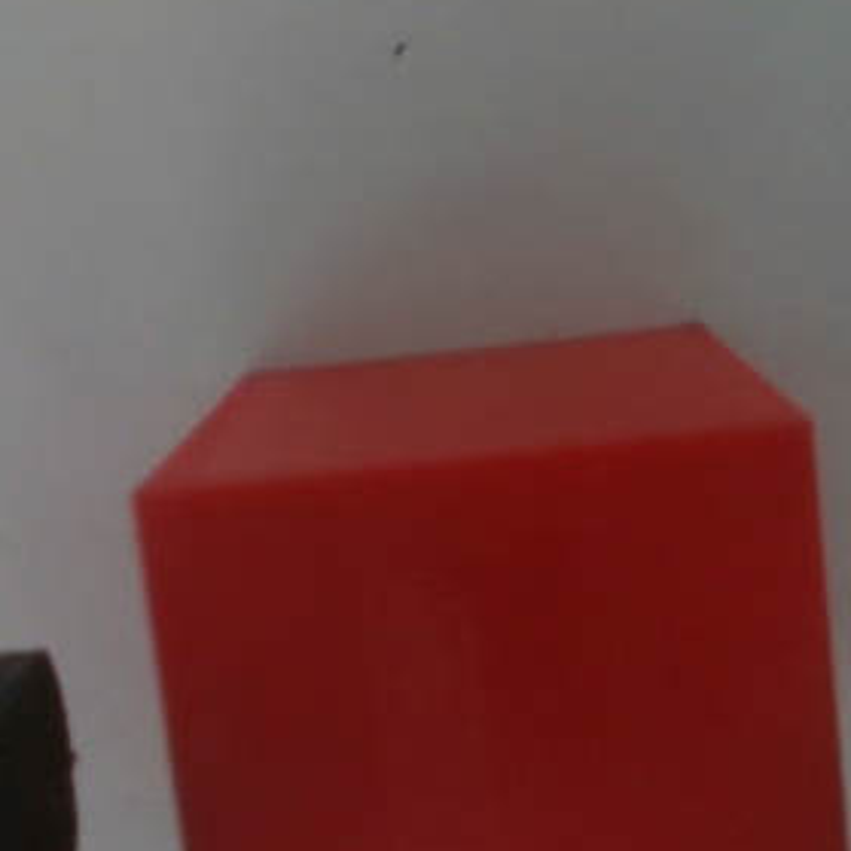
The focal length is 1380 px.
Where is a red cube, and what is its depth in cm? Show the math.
Position in the image: (492, 642)
Edge pixels: (162, 681), (827, 624)
Span in the image = √((827 - 162)² + (681 - 624)²) = 667 px
Real span ≈ 5.3 cm
Distance = focal length × real span / span in the image = 1380 × 5.3 / 667 = 11.0 cm
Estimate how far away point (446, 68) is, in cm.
15.3
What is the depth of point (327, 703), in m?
0.108
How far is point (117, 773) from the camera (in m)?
0.165
